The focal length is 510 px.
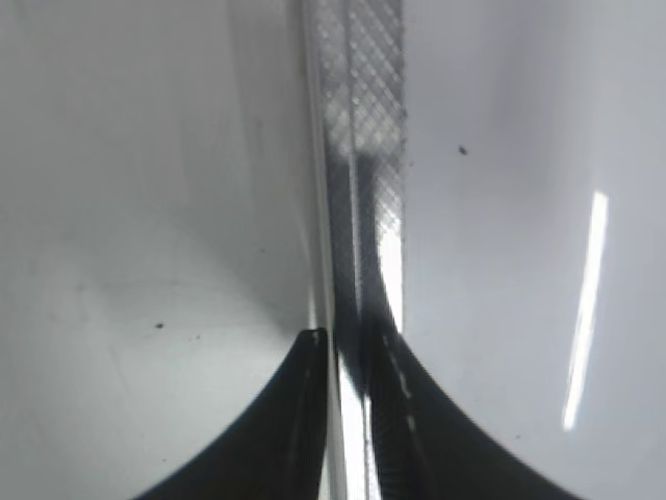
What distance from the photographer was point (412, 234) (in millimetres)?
117

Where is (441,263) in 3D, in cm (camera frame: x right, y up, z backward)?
(2.6, -0.7, -12.1)

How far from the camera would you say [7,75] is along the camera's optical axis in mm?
98

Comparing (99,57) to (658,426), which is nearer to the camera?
(99,57)

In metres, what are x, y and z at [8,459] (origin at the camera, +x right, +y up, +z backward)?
(-0.083, -0.058, -0.132)

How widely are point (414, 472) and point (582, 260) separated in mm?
83

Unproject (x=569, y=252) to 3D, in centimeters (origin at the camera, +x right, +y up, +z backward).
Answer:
(5.8, -0.5, -12.6)

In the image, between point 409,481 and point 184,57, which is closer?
point 409,481

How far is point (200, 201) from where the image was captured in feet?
0.377

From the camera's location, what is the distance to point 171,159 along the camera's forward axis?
11.0 cm

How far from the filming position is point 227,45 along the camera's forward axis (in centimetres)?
10.1

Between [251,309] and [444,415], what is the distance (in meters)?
0.061

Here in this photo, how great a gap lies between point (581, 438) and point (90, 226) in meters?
0.146

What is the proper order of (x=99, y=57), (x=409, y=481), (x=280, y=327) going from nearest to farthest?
(x=409, y=481) → (x=99, y=57) → (x=280, y=327)

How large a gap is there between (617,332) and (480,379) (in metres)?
0.039

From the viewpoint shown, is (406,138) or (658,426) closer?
(406,138)

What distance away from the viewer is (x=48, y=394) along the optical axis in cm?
12.7

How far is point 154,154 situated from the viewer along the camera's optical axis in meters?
0.109

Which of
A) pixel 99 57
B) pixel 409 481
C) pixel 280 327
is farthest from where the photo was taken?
pixel 280 327

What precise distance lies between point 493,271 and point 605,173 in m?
0.034

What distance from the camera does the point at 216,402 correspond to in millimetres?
137

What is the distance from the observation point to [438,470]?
2.62 inches

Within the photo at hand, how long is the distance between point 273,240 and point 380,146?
3.3 cm
